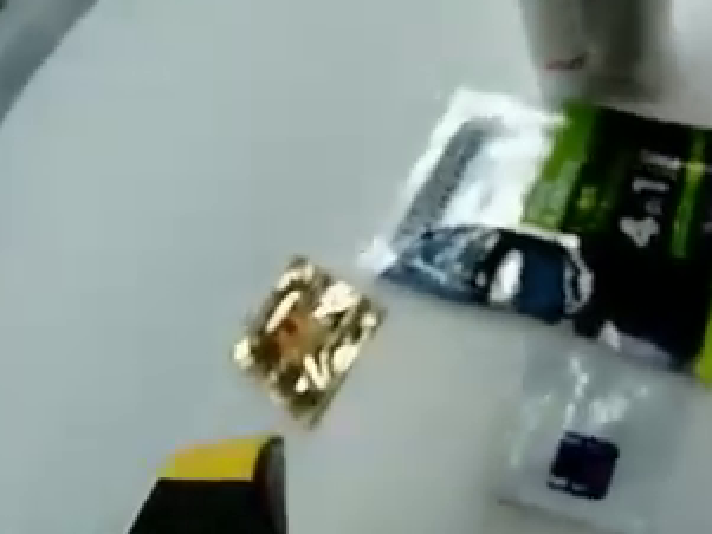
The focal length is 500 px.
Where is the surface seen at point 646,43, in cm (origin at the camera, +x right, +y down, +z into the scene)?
(12.5, -10.2, 18.1)

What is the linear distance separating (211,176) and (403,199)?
0.498 ft

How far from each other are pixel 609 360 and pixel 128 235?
1.062 ft

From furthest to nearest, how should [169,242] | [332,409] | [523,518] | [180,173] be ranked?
[180,173], [169,242], [332,409], [523,518]

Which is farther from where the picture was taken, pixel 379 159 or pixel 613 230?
pixel 379 159

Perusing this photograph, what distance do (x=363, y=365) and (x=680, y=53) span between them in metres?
0.231

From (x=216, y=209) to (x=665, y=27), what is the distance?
27.7 cm

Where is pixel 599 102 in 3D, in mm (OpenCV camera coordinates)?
(118, -82, 218)

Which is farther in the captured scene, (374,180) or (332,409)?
(374,180)

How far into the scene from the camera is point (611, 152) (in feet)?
0.662

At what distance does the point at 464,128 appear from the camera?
247 mm

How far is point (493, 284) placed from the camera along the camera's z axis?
0.661ft

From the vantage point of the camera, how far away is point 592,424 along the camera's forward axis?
162 millimetres

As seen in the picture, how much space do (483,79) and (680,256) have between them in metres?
0.151

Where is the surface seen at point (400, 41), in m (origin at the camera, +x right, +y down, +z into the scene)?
(0.023, -0.149, 0.311)

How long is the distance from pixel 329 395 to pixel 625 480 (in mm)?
126

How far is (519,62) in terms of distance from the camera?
25.6 cm

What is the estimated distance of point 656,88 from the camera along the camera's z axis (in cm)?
20.7

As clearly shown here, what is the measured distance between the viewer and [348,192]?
0.870 feet

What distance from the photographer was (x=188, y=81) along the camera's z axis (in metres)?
0.419

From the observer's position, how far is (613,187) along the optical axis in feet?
0.636

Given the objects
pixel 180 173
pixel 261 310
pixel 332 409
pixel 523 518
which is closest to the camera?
pixel 523 518

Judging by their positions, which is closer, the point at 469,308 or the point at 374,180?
the point at 469,308
